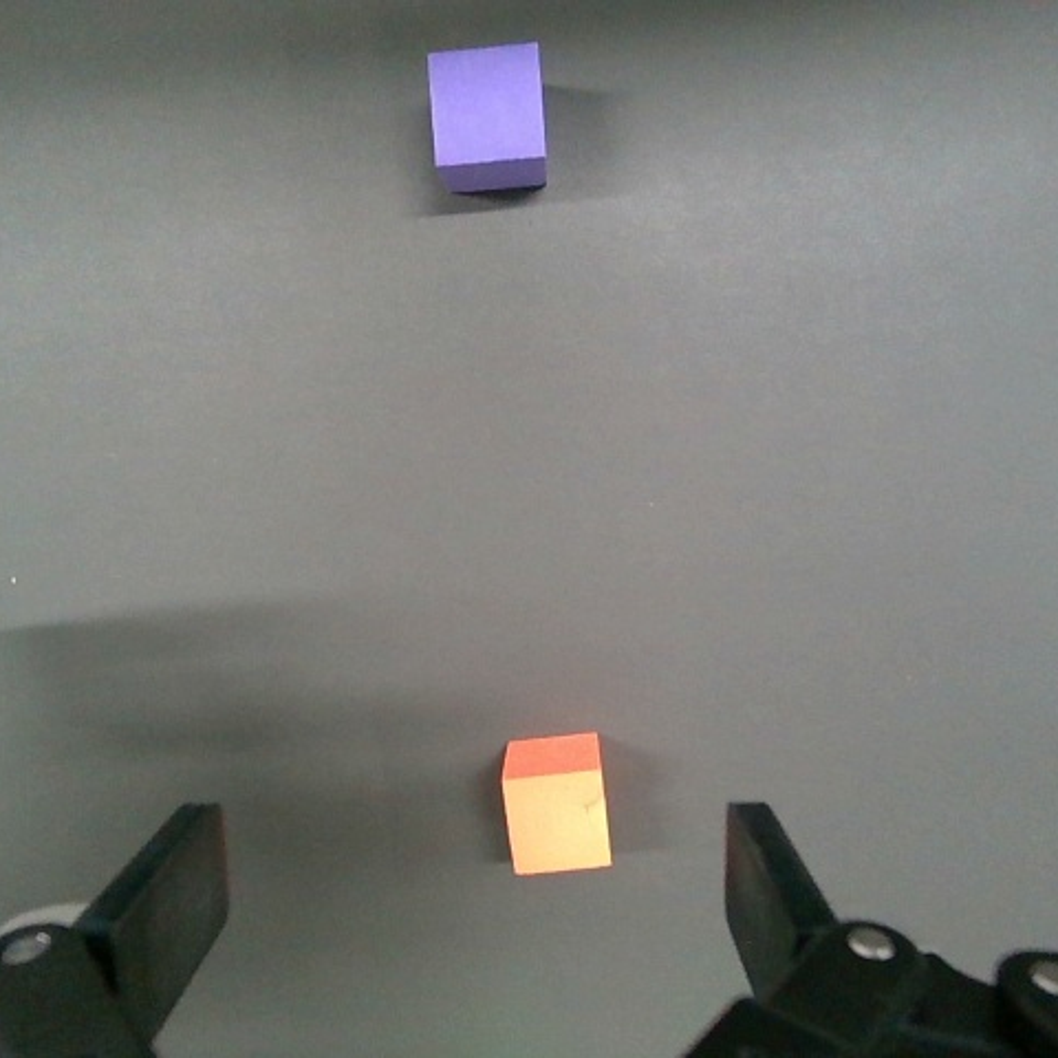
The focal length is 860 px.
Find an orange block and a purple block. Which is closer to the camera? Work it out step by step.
Orange block: pixel (556, 799), depth: about 51.6 cm
Purple block: pixel (488, 89), depth: about 46.3 cm
Comparison: 46.3 < 51.6
Closer: purple block
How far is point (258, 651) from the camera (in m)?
0.577
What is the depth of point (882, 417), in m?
0.533
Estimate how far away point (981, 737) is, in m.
0.558
